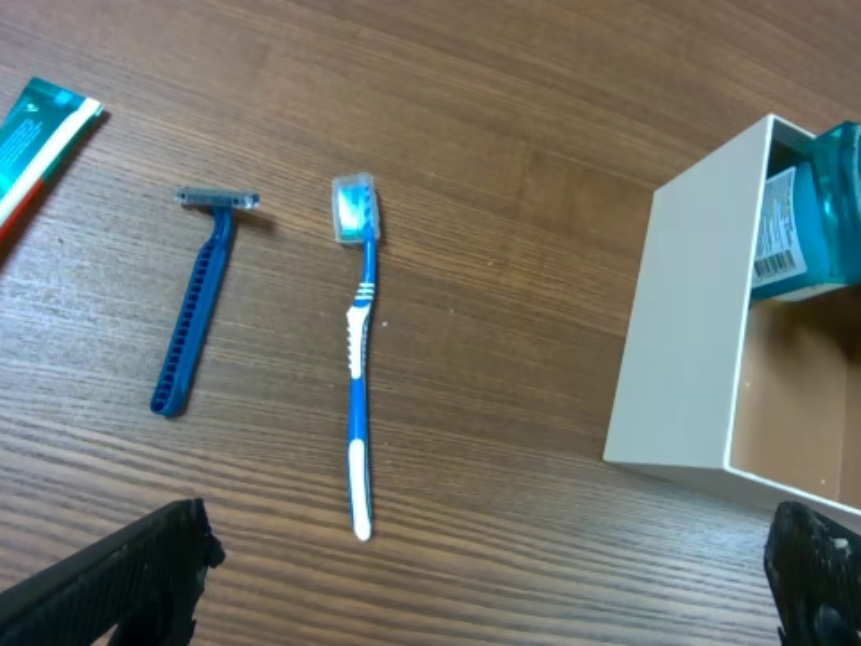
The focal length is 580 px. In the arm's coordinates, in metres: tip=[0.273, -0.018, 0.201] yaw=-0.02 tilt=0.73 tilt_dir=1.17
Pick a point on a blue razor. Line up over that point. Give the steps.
Blue razor: pixel (221, 200)
Where the gripper would land: (355, 477)
Offset right in the picture ≈ -0.073 m
Offset up in the picture ≈ 0.133 m
Picture right, in the arm's axes = (cos(yaw), sin(yaw)) = (cos(-0.02), sin(-0.02)) = (1.000, -0.020)
Picture up, in the arm's axes = (-sin(yaw), cos(yaw)) = (0.020, 1.000)
Move = offset right · picture right + offset up · picture up = -0.073 · (1.000, -0.020) + 0.133 · (0.020, 1.000) = (-0.070, 0.134) m
Target = tip + move = (0.273, -0.018) + (-0.070, 0.134) = (0.203, 0.116) m
Length of the move = √((-0.070)² + 0.134²) = 0.151 m
Lined up before the move (within 0.02 m)? 0.151 ≥ 0.02, so no
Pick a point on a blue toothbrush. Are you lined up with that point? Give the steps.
Blue toothbrush: pixel (356, 198)
Where the gripper would land: (355, 477)
Offset right in the picture ≈ -0.009 m
Offset up in the picture ≈ 0.143 m
Picture right, in the arm's axes = (cos(yaw), sin(yaw)) = (cos(-0.02), sin(-0.02)) = (1.000, -0.020)
Picture up, in the arm's axes = (-sin(yaw), cos(yaw)) = (0.020, 1.000)
Move = offset right · picture right + offset up · picture up = -0.009 · (1.000, -0.020) + 0.143 · (0.020, 1.000) = (-0.006, 0.143) m
Target = tip + move = (0.273, -0.018) + (-0.006, 0.143) = (0.267, 0.125) m
Length of the move = √((-0.006)² + 0.143²) = 0.143 m
Lined up (within 0.02 m)? 0.143 ≥ 0.02, so no
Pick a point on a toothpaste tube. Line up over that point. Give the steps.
Toothpaste tube: pixel (52, 113)
Where the gripper would land: (355, 477)
Offset right in the picture ≈ -0.150 m
Offset up in the picture ≈ 0.167 m
Picture right, in the arm's axes = (cos(yaw), sin(yaw)) = (cos(-0.02), sin(-0.02)) = (1.000, -0.020)
Picture up, in the arm's axes = (-sin(yaw), cos(yaw)) = (0.020, 1.000)
Move = offset right · picture right + offset up · picture up = -0.150 · (1.000, -0.020) + 0.167 · (0.020, 1.000) = (-0.147, 0.170) m
Target = tip + move = (0.273, -0.018) + (-0.147, 0.170) = (0.126, 0.152) m
Length of the move = √((-0.147)² + 0.170²) = 0.225 m
Lined up before the move (within 0.02 m)? 0.225 ≥ 0.02, so no
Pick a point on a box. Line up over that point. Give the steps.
Box: pixel (822, 402)
Where the gripper would land: (355, 477)
Offset right in the picture ≈ 0.316 m
Offset up in the picture ≈ 0.046 m
Picture right, in the arm's axes = (cos(yaw), sin(yaw)) = (cos(-0.02), sin(-0.02)) = (1.000, -0.020)
Picture up, in the arm's axes = (-sin(yaw), cos(yaw)) = (0.020, 1.000)
Move = offset right · picture right + offset up · picture up = 0.316 · (1.000, -0.020) + 0.046 · (0.020, 1.000) = (0.317, 0.040) m
Target = tip + move = (0.273, -0.018) + (0.317, 0.040) = (0.590, 0.022) m
Length of the move = √(0.317² + 0.040²) = 0.320 m
Lined up before the move (within 0.02 m)? 0.320 ≥ 0.02, so no
